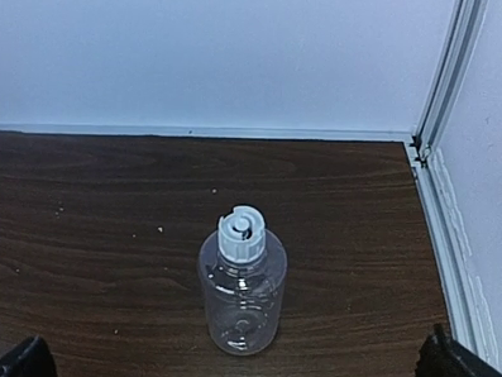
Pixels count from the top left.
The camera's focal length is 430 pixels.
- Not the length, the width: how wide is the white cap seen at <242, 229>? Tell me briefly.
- roughly 3.1cm
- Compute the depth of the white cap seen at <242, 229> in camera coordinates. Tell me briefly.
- 27.8cm or so.
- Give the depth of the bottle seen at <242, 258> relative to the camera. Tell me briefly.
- 28.4cm, roughly.
